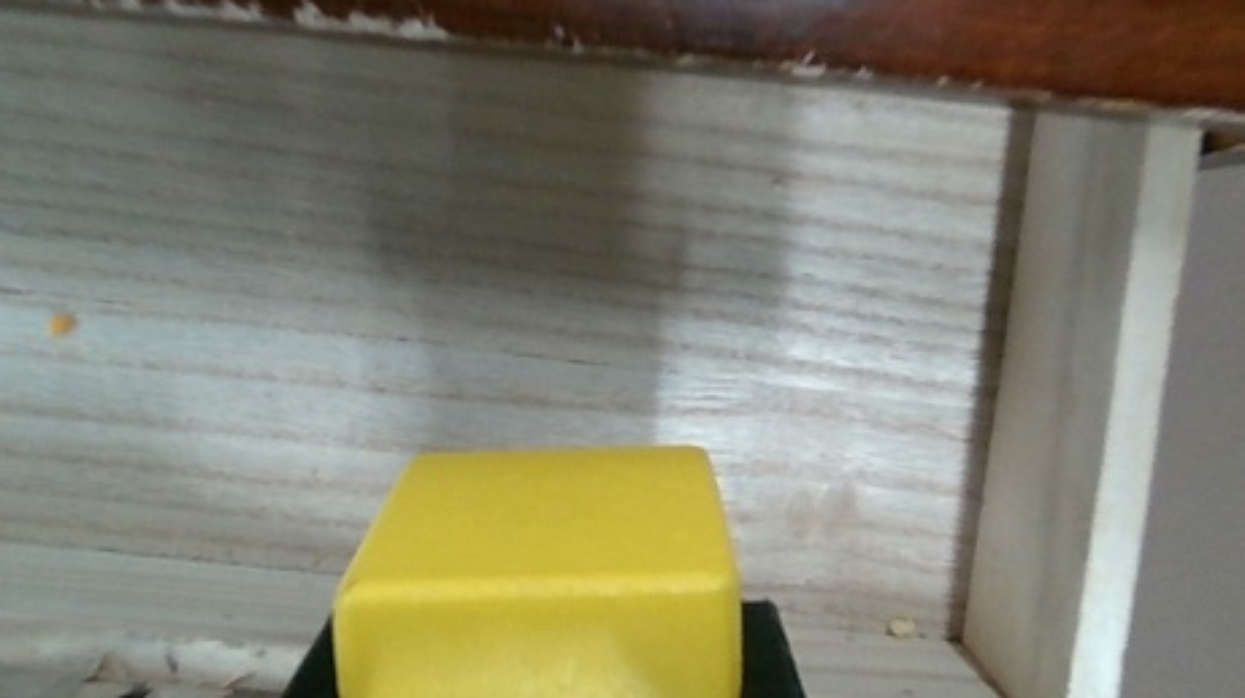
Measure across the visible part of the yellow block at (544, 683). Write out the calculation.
Actual size ≈ 4.8 cm
Edges: (339, 683), (737, 683)
Size in the image = 737 - 339 = 398 px
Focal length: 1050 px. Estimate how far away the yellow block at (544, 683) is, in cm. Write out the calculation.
Distance from the camera = focal length · actual size / size in the image = 1050 · 4.8 / 398 = 12.7 cm
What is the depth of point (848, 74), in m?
0.150
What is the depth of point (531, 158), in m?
0.237
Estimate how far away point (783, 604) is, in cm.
24.3
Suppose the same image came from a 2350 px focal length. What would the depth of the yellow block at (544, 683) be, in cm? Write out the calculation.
Distance from the camera = focal length · actual size / size in the image = 2350 · 4.8 / 398 = 28.3 cm
